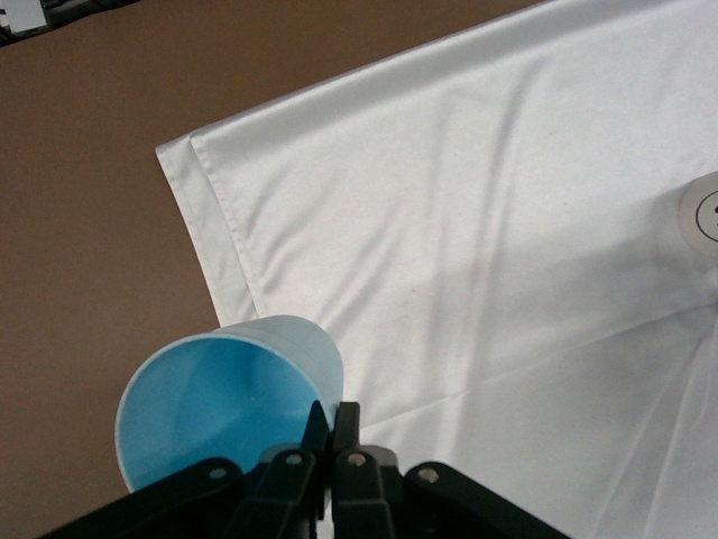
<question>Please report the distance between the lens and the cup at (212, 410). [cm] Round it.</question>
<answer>about 19 cm</answer>
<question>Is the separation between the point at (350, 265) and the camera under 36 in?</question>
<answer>yes</answer>
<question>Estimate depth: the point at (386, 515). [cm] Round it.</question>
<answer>about 9 cm</answer>
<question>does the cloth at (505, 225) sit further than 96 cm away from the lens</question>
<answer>no</answer>
